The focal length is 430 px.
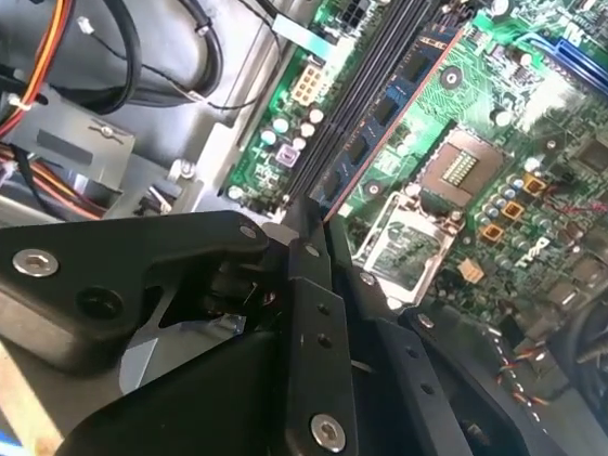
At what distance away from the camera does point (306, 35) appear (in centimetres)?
20.7

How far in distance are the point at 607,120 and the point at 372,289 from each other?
0.218 m

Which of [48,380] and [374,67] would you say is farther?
[374,67]

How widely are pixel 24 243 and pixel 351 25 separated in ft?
0.634

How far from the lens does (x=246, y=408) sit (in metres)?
0.068

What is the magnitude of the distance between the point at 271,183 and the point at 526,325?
0.659ft

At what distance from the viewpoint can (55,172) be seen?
0.803 ft

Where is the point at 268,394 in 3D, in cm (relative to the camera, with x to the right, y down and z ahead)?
(-0.6, 2.9, 7.3)

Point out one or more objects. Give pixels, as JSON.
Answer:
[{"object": "ram", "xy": [397, 104]}]

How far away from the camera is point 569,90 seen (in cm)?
23.8

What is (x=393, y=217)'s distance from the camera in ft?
0.880

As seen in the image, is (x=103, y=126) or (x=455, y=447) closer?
(x=455, y=447)

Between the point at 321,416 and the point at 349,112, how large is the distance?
0.646ft

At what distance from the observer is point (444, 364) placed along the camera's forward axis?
101 mm

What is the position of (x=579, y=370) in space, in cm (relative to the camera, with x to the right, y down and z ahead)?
(15.3, 8.0, 23.7)

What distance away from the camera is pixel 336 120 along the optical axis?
0.781 ft

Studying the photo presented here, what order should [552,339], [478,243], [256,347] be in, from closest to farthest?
1. [256,347]
2. [552,339]
3. [478,243]

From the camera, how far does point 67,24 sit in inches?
7.15
